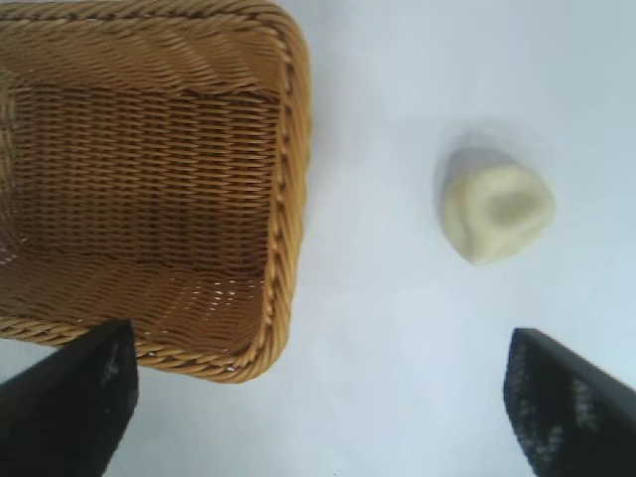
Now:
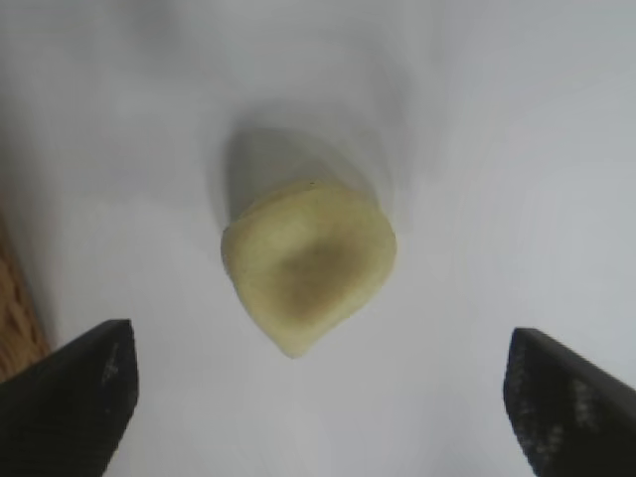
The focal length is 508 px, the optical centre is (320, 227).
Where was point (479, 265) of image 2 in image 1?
[602, 245]
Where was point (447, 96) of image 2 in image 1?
[602, 133]
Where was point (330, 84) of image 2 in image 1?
[529, 113]
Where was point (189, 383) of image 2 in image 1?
[377, 291]
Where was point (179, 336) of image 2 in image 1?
[381, 256]
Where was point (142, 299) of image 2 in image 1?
[366, 225]
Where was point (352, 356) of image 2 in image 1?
[498, 294]
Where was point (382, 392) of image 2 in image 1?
[513, 325]
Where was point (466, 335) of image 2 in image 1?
[584, 293]
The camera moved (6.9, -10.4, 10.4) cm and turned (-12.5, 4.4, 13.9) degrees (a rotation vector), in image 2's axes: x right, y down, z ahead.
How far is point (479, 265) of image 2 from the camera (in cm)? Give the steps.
Match in image 1: (602, 245)
Lens distortion: small
Without the rotation = (602, 245) rotated by (12.5, -4.4, -13.9) degrees = (544, 72)
Shift in y = 72 - 265 = -193 px
Pixels from centre = 72 - 227 = -155 px
Depth = (focal length × move down - pixels from centre × move ahead) / shift = (508 × (-10.4) - (-155) × 10.4) / (-193) = (-5283.2 - (-1612)) / (-193) = -3671.2 / (-193) = 19.0 cm
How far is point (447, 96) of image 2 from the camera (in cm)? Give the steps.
Match in image 1: (602, 133)
Lens distortion: small
Without the rotation = (602, 133) rotated by (12.5, -4.4, -13.9) degrees = (528, -47)
Shift in y = -47 - 96 = -143 px
Pixels from centre = -47 - 227 = -274 px
Depth = (focal length × move down - pixels from centre × move ahead) / shift = (508 × (-10.4) - (-274) × 10.4) / (-143) = (-5283.2 - (-2849.6)) / (-143) = -2433.6 / (-143) = 17.0 cm
